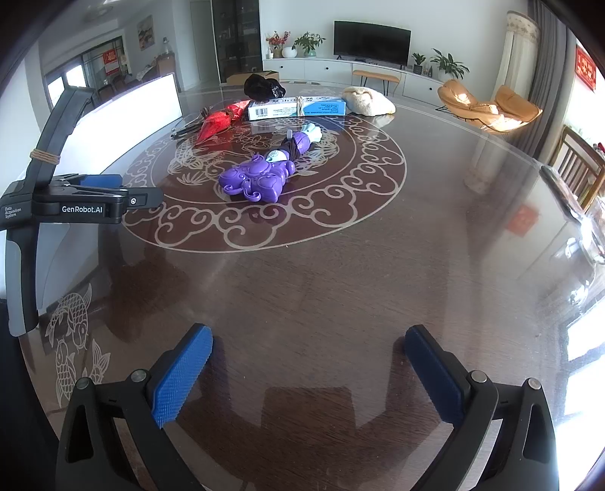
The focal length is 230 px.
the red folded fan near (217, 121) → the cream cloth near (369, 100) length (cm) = 20.6
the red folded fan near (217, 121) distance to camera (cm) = 23.8
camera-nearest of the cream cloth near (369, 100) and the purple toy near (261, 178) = purple toy
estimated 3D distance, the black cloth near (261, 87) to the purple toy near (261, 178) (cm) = 22.8
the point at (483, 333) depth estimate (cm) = 10.8
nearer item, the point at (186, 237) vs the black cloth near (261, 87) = point at (186, 237)
